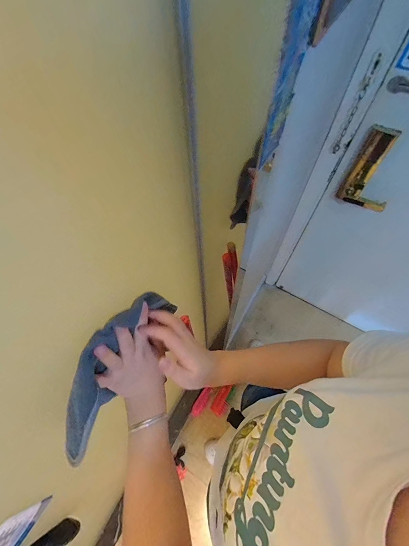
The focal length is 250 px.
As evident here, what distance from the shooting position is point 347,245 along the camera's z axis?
1111 mm

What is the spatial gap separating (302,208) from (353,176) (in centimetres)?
27.1

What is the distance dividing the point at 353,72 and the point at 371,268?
2.675ft

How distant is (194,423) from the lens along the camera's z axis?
4.059 feet

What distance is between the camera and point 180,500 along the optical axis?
0.320 metres

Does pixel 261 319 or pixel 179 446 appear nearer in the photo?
pixel 179 446

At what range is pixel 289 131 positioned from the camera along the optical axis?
33.53 inches

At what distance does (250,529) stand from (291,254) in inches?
51.15

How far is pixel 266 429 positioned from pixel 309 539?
3.74 inches

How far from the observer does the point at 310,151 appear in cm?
86.6

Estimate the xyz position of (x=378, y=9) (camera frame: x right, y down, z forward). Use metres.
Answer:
(0.396, -0.599, 0.563)

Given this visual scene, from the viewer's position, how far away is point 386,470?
7.57 inches

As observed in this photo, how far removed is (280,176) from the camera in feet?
3.416

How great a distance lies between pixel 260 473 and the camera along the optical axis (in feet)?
0.789

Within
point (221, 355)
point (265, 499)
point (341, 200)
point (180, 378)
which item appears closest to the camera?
point (265, 499)

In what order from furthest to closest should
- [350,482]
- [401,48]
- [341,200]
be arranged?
[341,200] > [401,48] > [350,482]

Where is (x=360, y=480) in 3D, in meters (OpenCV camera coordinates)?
(0.123, 0.164, 0.195)

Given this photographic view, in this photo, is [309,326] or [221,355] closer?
[221,355]

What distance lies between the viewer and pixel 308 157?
889 millimetres

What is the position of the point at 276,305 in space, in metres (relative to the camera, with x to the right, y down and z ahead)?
(0.460, 0.208, 1.576)

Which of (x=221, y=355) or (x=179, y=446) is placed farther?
(x=179, y=446)

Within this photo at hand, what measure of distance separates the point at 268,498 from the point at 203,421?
45.70 inches

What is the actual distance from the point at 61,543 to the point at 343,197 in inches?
46.24
